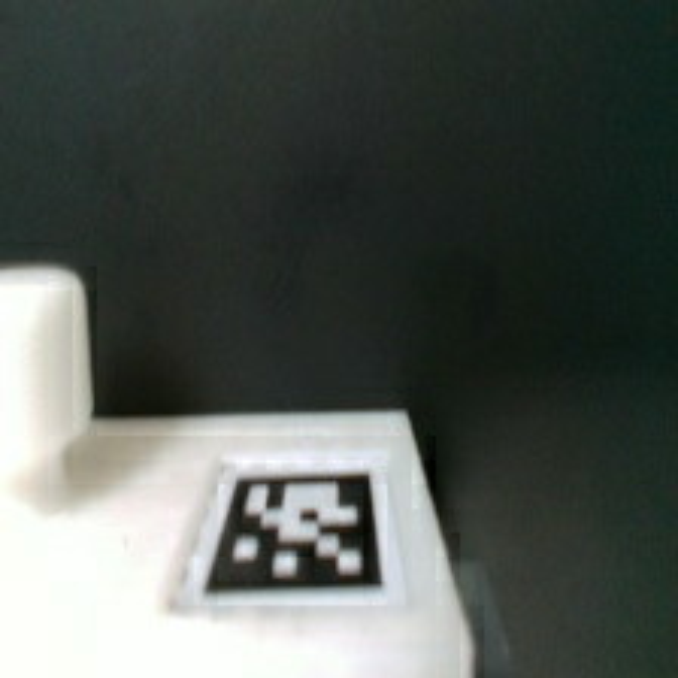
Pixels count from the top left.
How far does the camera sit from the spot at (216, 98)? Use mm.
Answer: around 84mm
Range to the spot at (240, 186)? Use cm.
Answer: around 8.6cm
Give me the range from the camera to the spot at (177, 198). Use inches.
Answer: around 3.4in
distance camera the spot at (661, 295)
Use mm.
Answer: around 89mm
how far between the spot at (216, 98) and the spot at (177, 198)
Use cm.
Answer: around 1.2cm
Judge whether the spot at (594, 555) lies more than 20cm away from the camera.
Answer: no
